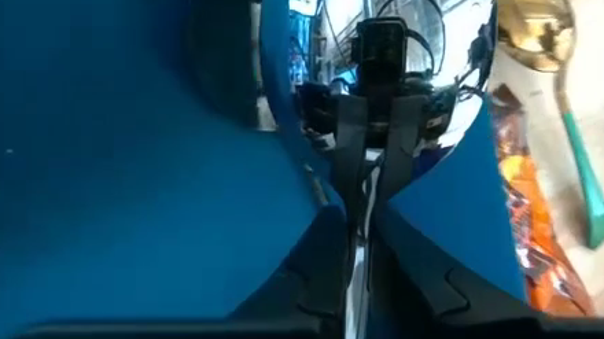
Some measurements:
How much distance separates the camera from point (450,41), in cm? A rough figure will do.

9 centimetres

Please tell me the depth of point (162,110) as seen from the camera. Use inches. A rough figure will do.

6 inches

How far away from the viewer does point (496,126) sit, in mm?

198 millimetres

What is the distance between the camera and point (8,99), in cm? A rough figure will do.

13 centimetres

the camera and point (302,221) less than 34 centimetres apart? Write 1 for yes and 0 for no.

1

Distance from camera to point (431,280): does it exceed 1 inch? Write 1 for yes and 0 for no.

1

